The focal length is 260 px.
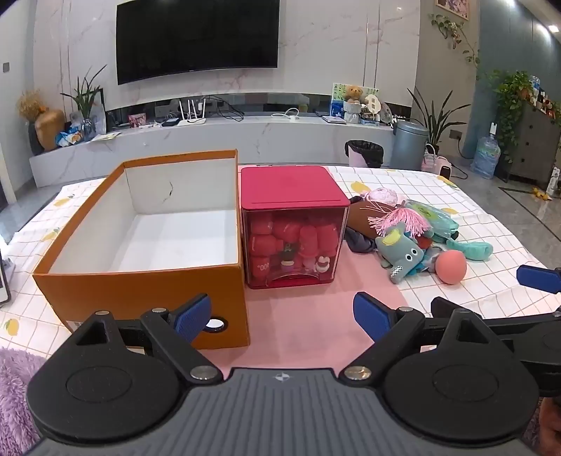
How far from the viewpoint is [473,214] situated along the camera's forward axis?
49.9 centimetres

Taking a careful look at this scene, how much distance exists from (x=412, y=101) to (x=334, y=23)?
0.922m

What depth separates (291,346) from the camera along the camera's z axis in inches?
10.26

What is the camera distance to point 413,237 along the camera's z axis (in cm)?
37.2

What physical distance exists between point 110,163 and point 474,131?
331.4 cm

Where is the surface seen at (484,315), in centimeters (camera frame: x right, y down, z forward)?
(28.9, 11.2, 27.7)

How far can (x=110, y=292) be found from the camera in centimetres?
18.4

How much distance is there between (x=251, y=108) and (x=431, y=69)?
5.242 feet

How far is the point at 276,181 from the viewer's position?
31.2cm

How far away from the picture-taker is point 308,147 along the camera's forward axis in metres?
1.739

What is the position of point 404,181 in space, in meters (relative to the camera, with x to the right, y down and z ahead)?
(0.322, -0.145, 0.625)

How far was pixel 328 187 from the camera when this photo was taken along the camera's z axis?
302 millimetres

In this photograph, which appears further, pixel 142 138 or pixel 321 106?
pixel 321 106

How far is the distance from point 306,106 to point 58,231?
72.89 inches

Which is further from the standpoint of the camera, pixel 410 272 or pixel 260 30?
pixel 260 30

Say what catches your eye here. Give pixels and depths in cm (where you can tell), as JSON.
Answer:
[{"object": "red-lidded clear box", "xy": [295, 225]}, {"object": "pink tassel", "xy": [394, 218], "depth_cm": 40.1}, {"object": "orange cardboard box", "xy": [140, 291], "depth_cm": 18.9}, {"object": "salmon ball", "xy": [451, 267], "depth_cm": 32.2}, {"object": "teal plush elephant", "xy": [403, 254], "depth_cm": 34.5}]

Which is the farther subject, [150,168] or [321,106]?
[321,106]

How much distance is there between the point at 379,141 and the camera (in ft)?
5.730
